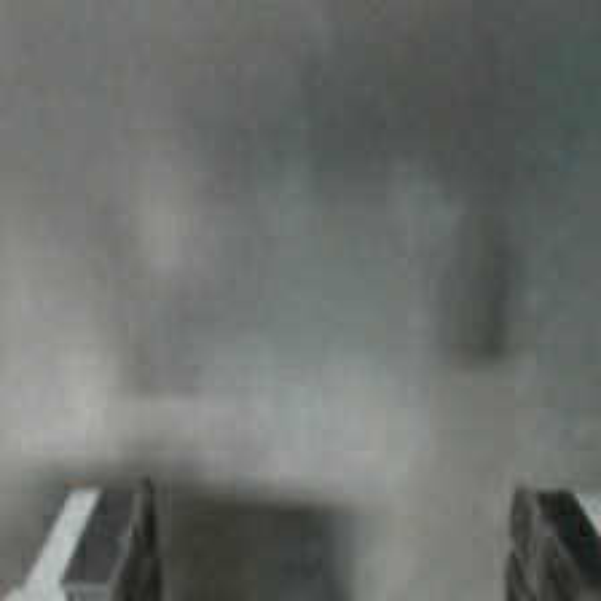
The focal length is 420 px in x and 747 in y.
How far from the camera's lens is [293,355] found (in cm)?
9.7

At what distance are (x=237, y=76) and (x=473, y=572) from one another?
92mm

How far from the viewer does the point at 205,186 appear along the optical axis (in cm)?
8.8

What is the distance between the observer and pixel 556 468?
0.348 feet

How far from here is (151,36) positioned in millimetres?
81

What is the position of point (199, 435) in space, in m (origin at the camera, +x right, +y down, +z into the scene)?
(-0.025, 0.019, 0.100)

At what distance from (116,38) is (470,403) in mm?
89

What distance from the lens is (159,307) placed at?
9.3cm

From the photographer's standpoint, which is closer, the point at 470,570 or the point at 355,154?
the point at 355,154

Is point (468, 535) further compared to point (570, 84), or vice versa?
point (468, 535)

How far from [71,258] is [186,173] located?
1.06 inches

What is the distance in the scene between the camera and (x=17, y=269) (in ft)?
0.294

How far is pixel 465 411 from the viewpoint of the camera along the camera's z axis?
10.2 centimetres

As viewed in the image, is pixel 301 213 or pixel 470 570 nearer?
pixel 301 213

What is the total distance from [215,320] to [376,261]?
0.036 m

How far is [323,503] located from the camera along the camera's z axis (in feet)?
0.346

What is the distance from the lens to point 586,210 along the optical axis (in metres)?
0.092

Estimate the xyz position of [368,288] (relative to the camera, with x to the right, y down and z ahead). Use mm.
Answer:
(14, -1, 94)

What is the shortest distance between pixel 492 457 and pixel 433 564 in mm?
22

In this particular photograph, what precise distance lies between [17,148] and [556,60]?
0.108m

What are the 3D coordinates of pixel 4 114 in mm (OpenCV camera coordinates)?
(-59, -20, 83)
